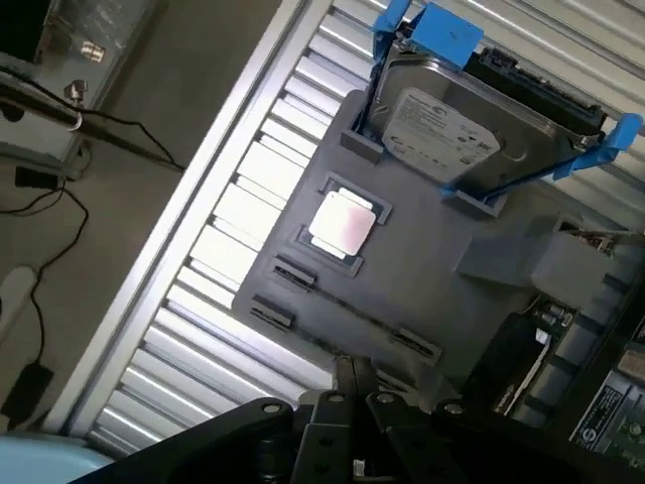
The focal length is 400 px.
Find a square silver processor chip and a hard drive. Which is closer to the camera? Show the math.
Square silver processor chip: at (345, 222), depth ≈ 30.4 cm
Hard drive: at (448, 122), depth ≈ 21.1 cm
Depths: 21.1 < 30.4
Closer to the camera: hard drive
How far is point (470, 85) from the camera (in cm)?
17.3
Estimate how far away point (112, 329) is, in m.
0.328
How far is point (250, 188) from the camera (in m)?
0.330
